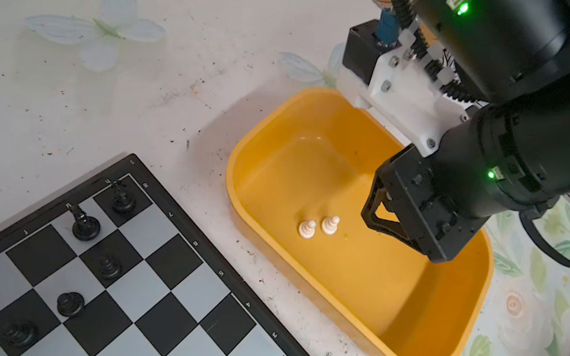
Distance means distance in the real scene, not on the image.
Operator: Please give distance of the spot at x=86, y=306 from the spot at x=50, y=138.
Robot: ~14.7 centimeters
Operator: What is the distance between the spot at x=138, y=280 and the spot at x=33, y=117, measured point to point?
Robot: About 17.0 centimeters apart.
Operator: Taking depth into account, what's the distance between the spot at x=163, y=127 and the spot at x=497, y=89?
Robot: It's about 31.3 centimeters.
Operator: Tell me the distance from the viewpoint to the spot at x=50, y=138.
Robot: I'd estimate 35.6 centimeters.
Operator: How far does the spot at x=497, y=59 lie from the point of view of this shot?
Robot: Estimated at 14.2 centimeters.
Operator: Distance of the spot at x=497, y=89 from the lens?
Robot: Estimated at 15.0 centimeters.
Operator: Could you figure out which of the spot at x=163, y=127 and the spot at x=86, y=306 is farther away?
Robot: The spot at x=163, y=127 is the more distant one.
Operator: is the spot at x=33, y=117 nearer to camera compared to the spot at x=138, y=280
(yes/no)
Robot: no
